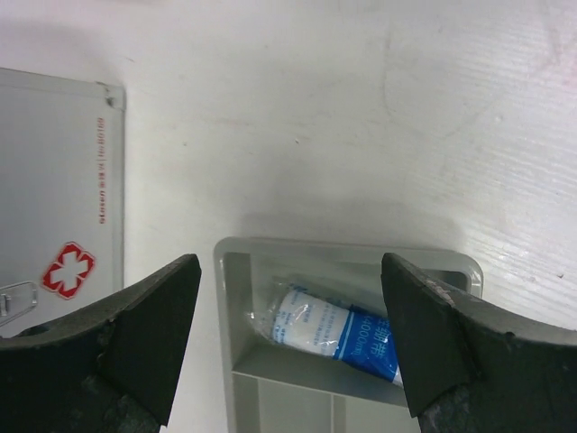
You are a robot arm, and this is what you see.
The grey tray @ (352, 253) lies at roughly 21 cm from the camera.
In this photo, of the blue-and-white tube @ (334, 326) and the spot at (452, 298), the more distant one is the blue-and-white tube @ (334, 326).
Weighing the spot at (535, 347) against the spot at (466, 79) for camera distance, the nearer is the spot at (535, 347).
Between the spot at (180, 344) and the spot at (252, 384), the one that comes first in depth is the spot at (180, 344).
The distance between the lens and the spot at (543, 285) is 18 cm.
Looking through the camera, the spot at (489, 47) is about 17 cm away.
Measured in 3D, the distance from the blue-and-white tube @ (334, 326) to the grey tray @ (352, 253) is 4 cm.
